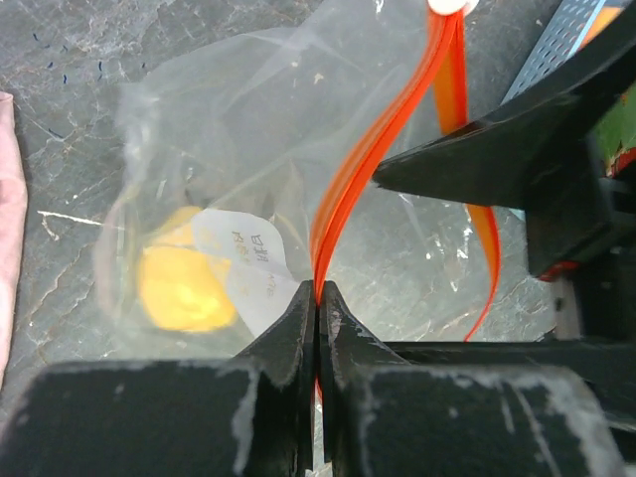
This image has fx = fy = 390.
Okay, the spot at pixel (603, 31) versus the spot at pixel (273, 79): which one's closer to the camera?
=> spot at pixel (603, 31)
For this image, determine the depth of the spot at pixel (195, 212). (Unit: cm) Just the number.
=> 32.6
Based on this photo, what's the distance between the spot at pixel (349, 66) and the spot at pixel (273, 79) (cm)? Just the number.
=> 7.3
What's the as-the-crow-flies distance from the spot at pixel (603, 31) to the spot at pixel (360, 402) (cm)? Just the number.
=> 16.3
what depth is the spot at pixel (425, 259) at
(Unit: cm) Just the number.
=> 39.2
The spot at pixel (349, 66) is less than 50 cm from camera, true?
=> yes
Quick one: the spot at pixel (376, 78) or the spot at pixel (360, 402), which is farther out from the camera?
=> spot at pixel (376, 78)
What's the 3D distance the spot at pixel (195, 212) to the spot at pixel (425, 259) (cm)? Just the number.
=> 22.5
